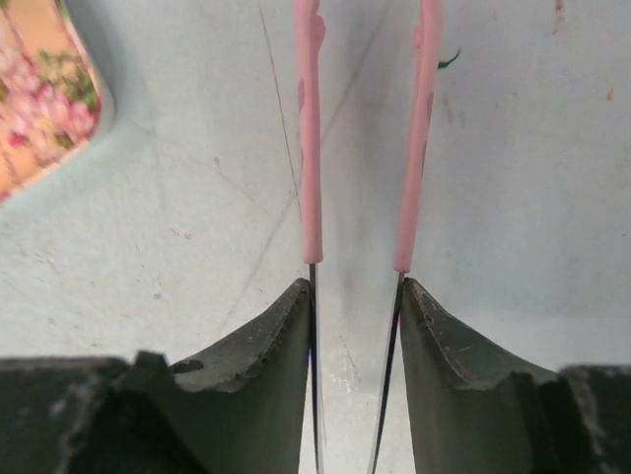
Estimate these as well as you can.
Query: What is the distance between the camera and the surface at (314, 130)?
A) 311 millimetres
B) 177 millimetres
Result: B)
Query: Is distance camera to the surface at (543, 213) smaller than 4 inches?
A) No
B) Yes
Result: A)
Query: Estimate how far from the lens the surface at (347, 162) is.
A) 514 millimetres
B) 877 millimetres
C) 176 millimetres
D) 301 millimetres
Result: C)
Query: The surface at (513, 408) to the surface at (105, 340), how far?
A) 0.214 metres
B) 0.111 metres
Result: A)
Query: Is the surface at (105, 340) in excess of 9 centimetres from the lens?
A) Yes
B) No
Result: A)
